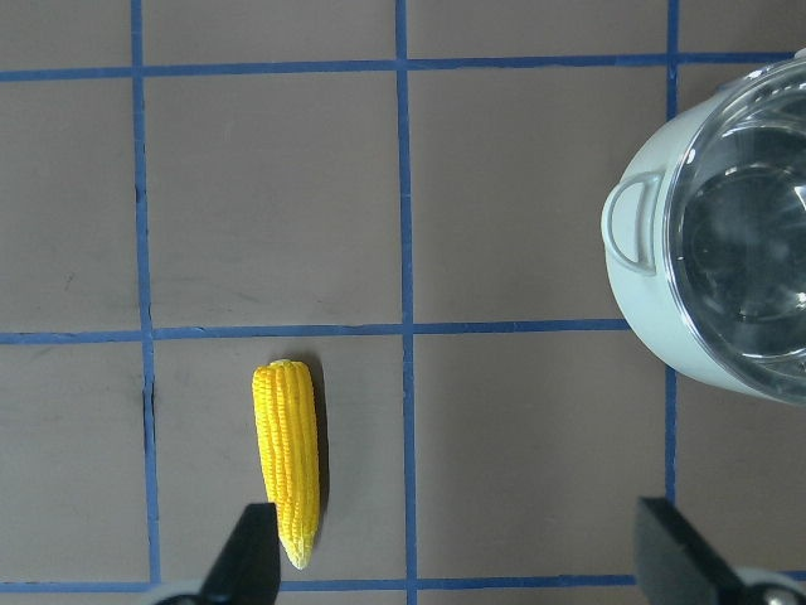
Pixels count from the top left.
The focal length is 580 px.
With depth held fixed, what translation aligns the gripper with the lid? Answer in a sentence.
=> Correction is 11 inches to the right and 3 inches up.
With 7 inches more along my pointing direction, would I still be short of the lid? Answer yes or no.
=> yes
